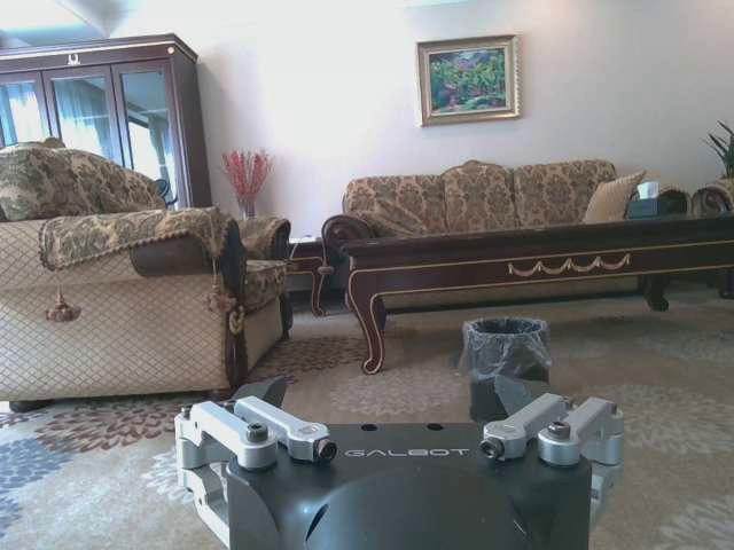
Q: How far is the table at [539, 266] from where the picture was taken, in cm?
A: 169.1 centimetres.
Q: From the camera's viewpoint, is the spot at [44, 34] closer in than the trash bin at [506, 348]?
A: No.
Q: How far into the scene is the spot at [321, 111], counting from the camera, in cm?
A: 366.1 centimetres.
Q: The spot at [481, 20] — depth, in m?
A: 3.547 metres.
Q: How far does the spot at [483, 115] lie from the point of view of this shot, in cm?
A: 361.8 centimetres.
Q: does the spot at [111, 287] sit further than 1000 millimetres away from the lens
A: Yes.
